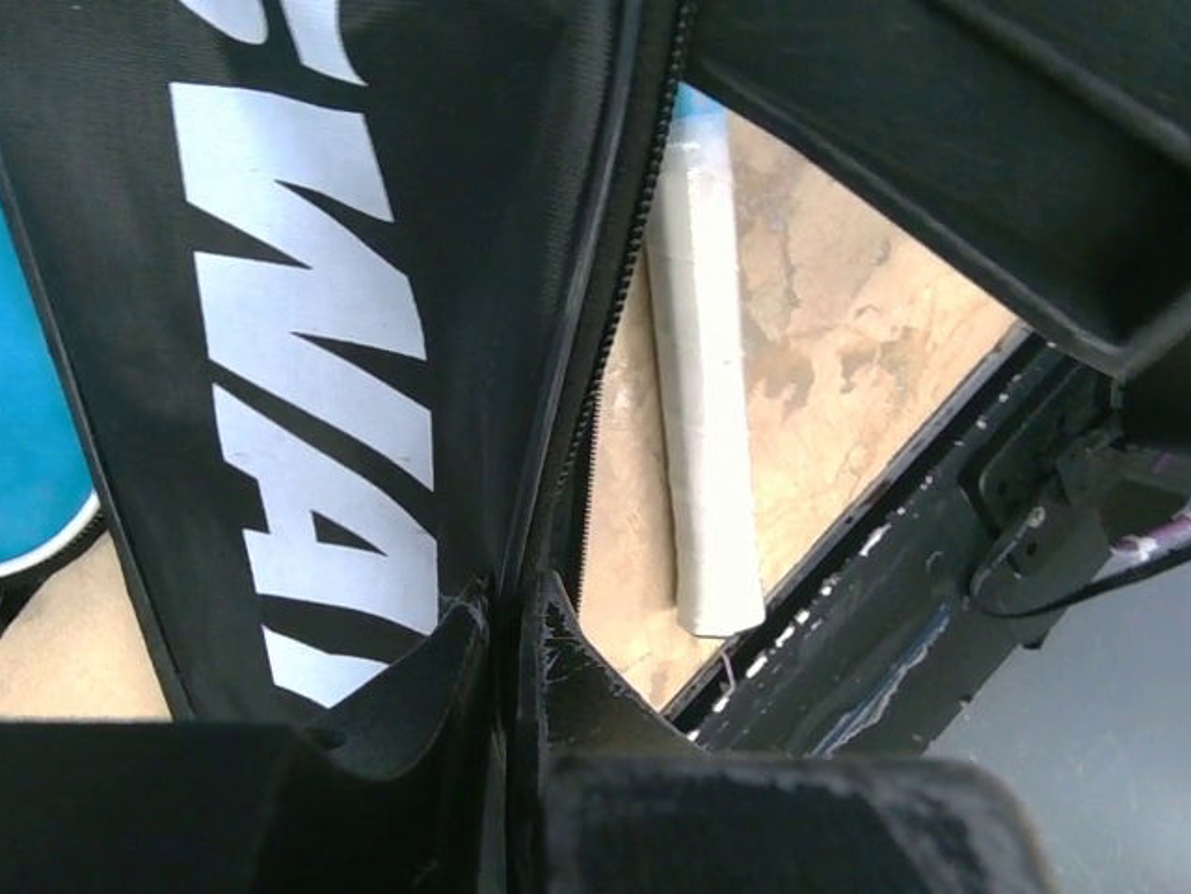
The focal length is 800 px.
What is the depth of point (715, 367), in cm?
24.2
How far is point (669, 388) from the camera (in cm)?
25.0
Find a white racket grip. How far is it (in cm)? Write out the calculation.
Pixel: (693, 241)
Edges: (682, 118), (721, 636)
Size in the image = √((721 − 682)² + (636 − 118)²) = 519 px
Actual size ≈ 16.2 cm
Depth = focal length × actual size / size in the image = 800 × 16.2 / 519 = 25.0 cm
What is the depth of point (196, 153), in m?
0.172
